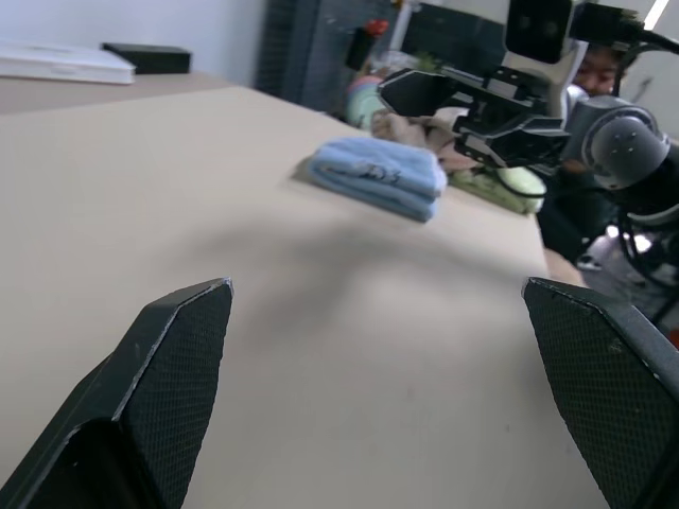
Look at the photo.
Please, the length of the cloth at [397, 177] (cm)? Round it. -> 16 cm
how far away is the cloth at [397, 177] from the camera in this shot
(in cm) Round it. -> 48 cm
